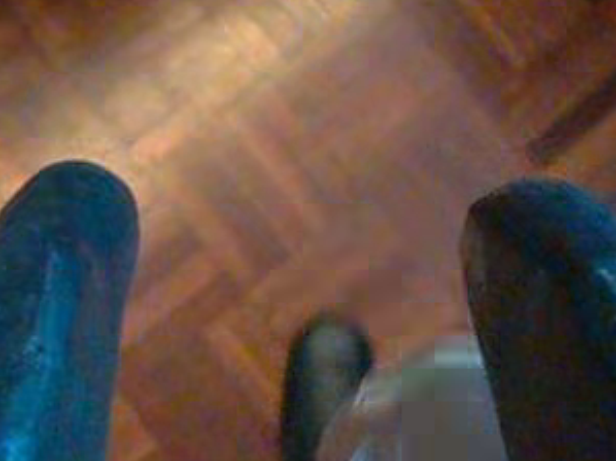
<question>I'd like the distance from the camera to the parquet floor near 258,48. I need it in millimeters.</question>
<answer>655 mm</answer>
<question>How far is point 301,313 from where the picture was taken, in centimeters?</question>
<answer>65.8 cm</answer>
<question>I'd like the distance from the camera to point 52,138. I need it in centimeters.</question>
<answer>64.3 cm</answer>
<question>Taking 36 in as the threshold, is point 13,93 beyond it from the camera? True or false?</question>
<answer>false</answer>
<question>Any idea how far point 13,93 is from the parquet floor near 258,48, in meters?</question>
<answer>0.200 m</answer>
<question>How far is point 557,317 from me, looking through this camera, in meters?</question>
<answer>0.079 m</answer>
